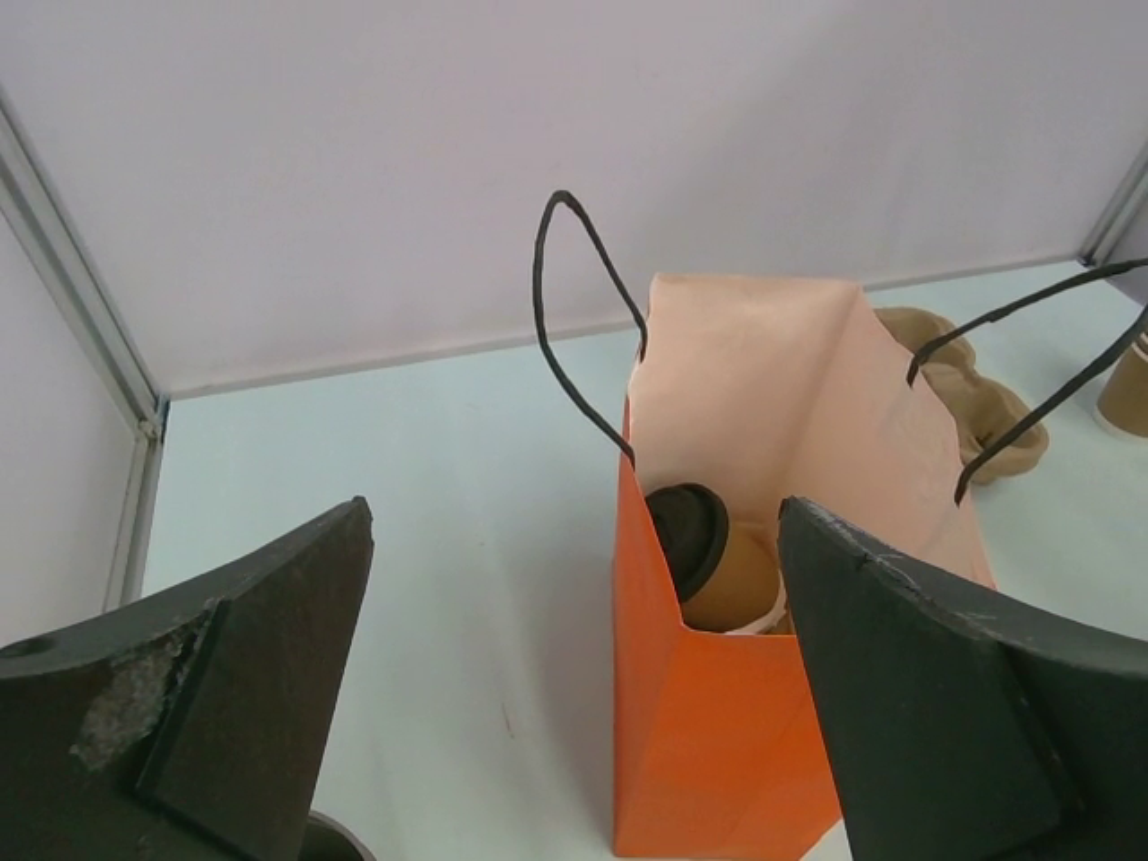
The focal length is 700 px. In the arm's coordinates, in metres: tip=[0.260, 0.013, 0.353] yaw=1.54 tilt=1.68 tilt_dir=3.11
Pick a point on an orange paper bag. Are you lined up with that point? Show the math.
Orange paper bag: pixel (772, 393)
Spot straight below the gripper: below the picture
Error right in the picture ≈ 0.122 m
Error up in the picture ≈ 0.231 m
Picture right, in the arm's axes = (cos(yaw), sin(yaw)) = (cos(1.54), sin(1.54)) = (0.031, 1.000)
Picture up, in the arm's axes = (-sin(yaw), cos(yaw)) = (-1.000, 0.031)
Move = error right × picture right + error up × picture up = 0.122 × (0.031, 1.000) + 0.231 × (-1.000, 0.031) = (-0.227, 0.129) m
Target = tip + move = (0.260, 0.013) + (-0.227, 0.129) = (0.033, 0.142) m
Distance to move = √((-0.227)² + 0.129²) = 0.261 m
Lined up (within 0.02 m)? 0.261 ≥ 0.02, so no
